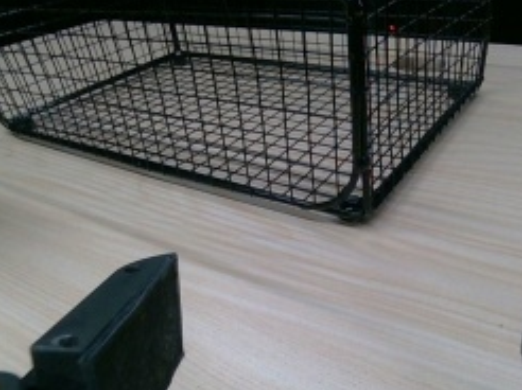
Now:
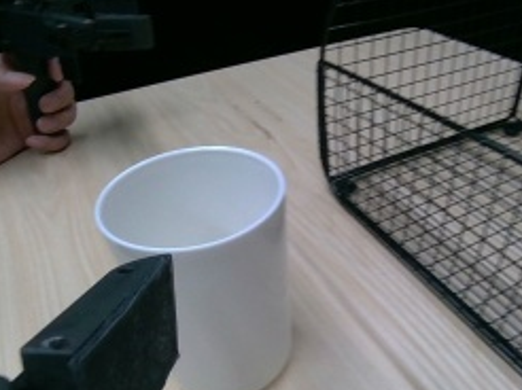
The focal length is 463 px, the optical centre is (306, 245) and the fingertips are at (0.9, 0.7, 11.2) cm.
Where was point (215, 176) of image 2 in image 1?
out of view
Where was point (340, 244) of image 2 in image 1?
[20, 161]
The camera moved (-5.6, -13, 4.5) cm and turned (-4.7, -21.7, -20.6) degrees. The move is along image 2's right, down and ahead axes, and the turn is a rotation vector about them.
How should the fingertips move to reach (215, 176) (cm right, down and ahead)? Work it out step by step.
In image 1: out of view, so can't triangulate
Depth: about 21.3 cm
Right of the camera = (x - centre x) * depth / focal length = (215 - 306) * 21.3 / 463 = -4.2 cm
Down from the camera = (y - centre y) * depth / focal length = (176 - 245) * 21.3 / 463 = -3.2 cm
Offset = (right, down, depth) - fingertips = (-4.2, -3.2, 21.3) - (0.9, 0.7, 11.2) = (-5.1, -3.9, 10.1) cm
Between the fingers? no
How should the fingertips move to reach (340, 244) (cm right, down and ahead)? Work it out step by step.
In image 1: (20, 161)
Lens distortion: small
Corrected for the turn = (20, 161) rotated by (4.7, 21.7, 20.6) degrees = (264, 78)
Disparity in y = 78 - 244 = -166 px
Pixels from centre = 78 - 245 = -167 px
Depth = (focal length * move down - pixels from centre * move ahead) / disparity = (463 * (-13) - (-167) * 4.5) / (-166) = (-6019 - (-751.5)) / (-166) = -5267.5 / (-166) = 31.7 cm
Right of the camera = (x - centre x) * depth / focal length = (340 - 306) * 31.7 / 463 = 2.3 cm
Down from the camera = (y - centre y) * depth / focal length = (244 - 245) * 31.7 / 463 = -0.1 cm
Offset = (right, down, depth) - fingertips = (2.3, -0.1, 31.7) - (0.9, 0.7, 11.2) = (1.4, -0.8, 20.5) cm
Between the fingers? no
